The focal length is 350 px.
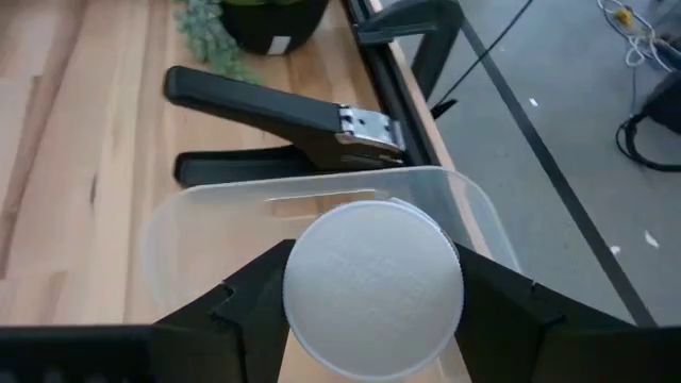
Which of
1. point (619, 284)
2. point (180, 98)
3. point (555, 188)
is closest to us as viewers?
point (180, 98)

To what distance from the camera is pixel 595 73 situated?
158.9 centimetres

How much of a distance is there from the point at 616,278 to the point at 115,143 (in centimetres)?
135.8

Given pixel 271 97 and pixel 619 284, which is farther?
pixel 619 284

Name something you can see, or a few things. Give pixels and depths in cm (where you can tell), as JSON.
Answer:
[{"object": "black stapler", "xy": [276, 112], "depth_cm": 17.3}, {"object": "clear plastic bin", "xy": [192, 217]}, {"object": "round white cap", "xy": [371, 287], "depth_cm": 8.4}]

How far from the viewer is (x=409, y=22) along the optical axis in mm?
283

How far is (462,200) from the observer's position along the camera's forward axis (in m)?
0.151

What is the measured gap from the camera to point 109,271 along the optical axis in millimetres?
190

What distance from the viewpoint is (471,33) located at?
5.362 ft

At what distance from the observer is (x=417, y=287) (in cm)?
8.3

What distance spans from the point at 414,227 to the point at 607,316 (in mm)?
41

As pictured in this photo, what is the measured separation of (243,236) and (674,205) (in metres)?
1.642

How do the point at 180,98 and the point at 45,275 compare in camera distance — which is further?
the point at 45,275

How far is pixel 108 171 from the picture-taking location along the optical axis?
221mm

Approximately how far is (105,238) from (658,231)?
1581 mm

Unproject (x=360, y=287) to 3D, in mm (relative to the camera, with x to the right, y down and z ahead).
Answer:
(5, 23, 84)

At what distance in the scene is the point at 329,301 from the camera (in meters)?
0.084

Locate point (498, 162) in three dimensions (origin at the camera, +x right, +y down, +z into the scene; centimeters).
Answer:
(57.5, -11.5, 124.8)
